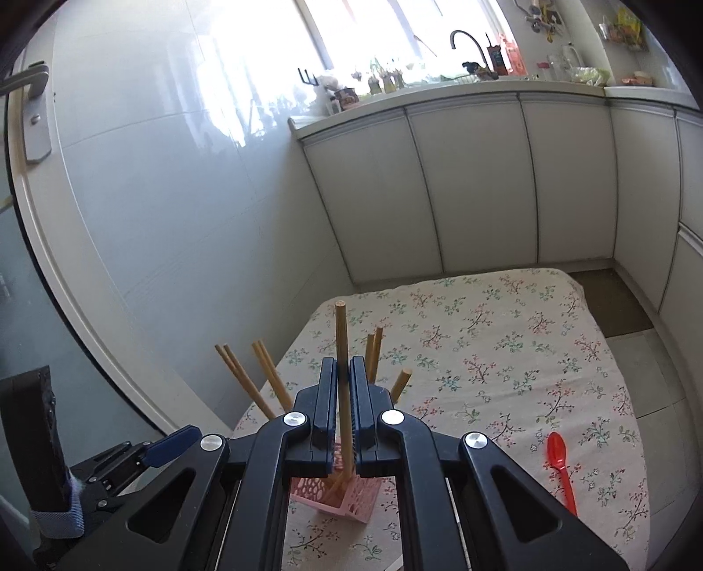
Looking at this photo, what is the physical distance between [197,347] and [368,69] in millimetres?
1532

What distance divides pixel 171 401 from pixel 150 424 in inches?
2.00

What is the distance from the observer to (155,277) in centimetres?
41.1

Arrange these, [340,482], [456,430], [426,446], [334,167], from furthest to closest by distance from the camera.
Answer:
[334,167], [456,430], [340,482], [426,446]

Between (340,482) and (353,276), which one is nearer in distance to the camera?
(340,482)

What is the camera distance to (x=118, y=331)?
24.4cm

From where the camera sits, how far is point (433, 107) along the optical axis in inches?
27.16

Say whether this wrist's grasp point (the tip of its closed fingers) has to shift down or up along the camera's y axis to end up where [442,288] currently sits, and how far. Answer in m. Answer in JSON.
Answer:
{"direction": "up", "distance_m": 0.054}

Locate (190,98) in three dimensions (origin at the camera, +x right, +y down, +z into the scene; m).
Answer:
(-0.377, -0.488, 0.446)

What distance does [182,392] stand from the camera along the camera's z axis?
32.0 centimetres

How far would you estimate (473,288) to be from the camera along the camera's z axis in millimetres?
514

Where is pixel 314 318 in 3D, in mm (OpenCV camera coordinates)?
(-67, 52, 631)

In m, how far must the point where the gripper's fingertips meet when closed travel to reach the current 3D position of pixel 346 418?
0.027

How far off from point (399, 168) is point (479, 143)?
301 mm

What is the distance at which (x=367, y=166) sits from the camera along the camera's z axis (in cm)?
88.7

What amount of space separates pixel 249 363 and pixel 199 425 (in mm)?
286

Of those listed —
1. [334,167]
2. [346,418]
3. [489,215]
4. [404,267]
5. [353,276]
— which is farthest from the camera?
[353,276]

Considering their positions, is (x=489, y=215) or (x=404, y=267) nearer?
(x=489, y=215)

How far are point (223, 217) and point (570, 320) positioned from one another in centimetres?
76.0

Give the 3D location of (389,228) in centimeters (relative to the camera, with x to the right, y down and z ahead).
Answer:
(17.7, -26.2, 100.6)

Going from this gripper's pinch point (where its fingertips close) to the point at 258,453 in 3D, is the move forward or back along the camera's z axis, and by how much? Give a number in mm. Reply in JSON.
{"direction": "back", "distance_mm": 66}

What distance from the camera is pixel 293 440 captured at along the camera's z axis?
7.3cm

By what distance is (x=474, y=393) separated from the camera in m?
0.341

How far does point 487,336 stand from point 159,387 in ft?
1.685

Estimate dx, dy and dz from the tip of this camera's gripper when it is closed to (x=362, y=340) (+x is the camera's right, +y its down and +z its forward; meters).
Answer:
(0.036, 0.049, 0.393)

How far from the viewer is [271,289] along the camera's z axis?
2.383ft

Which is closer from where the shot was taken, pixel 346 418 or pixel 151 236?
pixel 346 418
